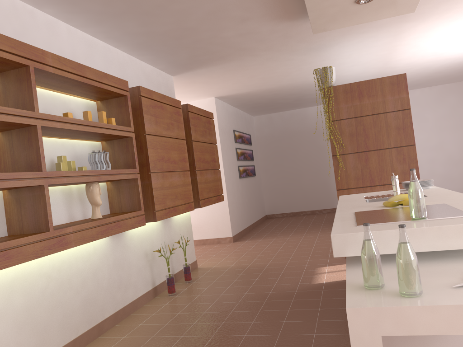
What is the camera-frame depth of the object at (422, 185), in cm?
345.1
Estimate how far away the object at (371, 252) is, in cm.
143.4
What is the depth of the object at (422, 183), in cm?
345.1
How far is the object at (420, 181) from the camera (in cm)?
345.1
